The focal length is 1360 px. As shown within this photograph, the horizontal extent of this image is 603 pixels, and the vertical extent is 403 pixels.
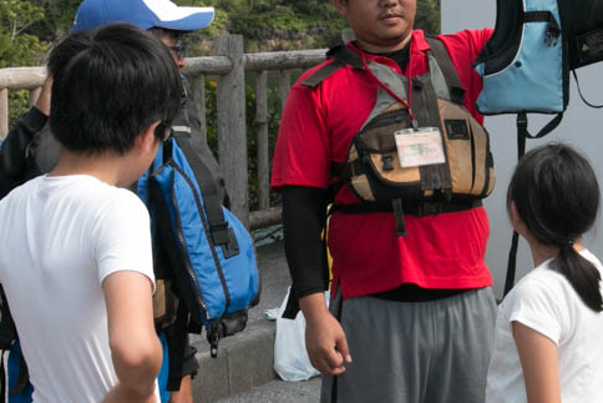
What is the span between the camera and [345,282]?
3477 millimetres

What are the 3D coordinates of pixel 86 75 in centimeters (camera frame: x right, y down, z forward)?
(-36, -21, 232)

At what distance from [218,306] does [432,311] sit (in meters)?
0.58

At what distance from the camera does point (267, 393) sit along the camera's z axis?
6.14 metres

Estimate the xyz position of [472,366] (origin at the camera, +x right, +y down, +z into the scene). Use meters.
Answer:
(0.43, 0.41, 3.40)

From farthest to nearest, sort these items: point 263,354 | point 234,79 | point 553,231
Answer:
point 234,79 → point 263,354 → point 553,231

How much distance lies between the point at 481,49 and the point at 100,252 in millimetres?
1734

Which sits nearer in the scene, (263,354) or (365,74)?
(365,74)

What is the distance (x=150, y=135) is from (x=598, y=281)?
103 centimetres

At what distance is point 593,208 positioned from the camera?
2.84 metres

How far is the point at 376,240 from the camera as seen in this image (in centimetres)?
338

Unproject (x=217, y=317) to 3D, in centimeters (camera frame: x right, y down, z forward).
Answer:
(-19, 26, 313)

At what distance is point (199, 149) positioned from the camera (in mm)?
3261

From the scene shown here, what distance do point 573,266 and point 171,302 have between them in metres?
0.94

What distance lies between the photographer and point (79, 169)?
2.33 meters

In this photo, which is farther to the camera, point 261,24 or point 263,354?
point 261,24

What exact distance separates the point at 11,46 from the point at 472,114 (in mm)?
15129

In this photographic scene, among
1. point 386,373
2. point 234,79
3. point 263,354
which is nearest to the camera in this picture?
point 386,373

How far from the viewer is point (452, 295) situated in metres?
3.40

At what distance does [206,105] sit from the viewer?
8356 millimetres

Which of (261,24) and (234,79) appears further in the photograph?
(261,24)

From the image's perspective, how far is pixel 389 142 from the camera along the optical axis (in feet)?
10.9

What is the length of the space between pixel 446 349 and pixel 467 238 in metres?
0.28
